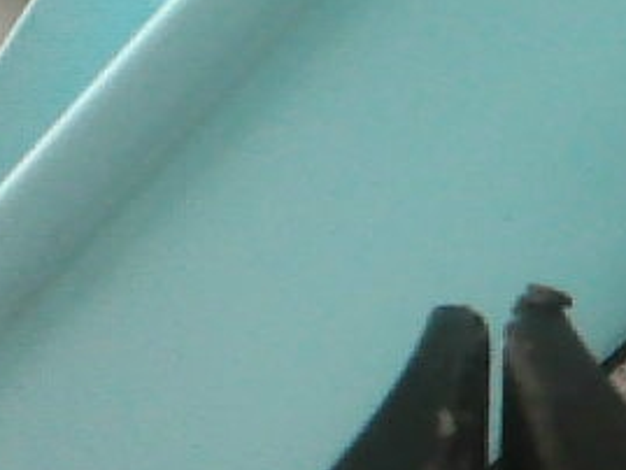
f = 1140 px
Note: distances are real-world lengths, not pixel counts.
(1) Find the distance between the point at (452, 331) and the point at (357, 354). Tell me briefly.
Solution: roughly 0.092m
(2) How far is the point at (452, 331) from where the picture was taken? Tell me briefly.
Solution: Close to 0.106m.
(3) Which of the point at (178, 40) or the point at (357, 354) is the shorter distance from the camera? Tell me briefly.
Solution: the point at (178, 40)
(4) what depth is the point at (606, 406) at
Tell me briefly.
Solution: Roughly 0.091m from the viewpoint.
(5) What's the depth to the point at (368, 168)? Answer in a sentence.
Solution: The camera is 0.176m from the point at (368, 168).
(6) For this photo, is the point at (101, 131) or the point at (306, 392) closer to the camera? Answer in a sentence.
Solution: The point at (101, 131) is the nearer one.
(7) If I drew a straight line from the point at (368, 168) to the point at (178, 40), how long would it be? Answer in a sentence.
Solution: That's roughly 0.035m.
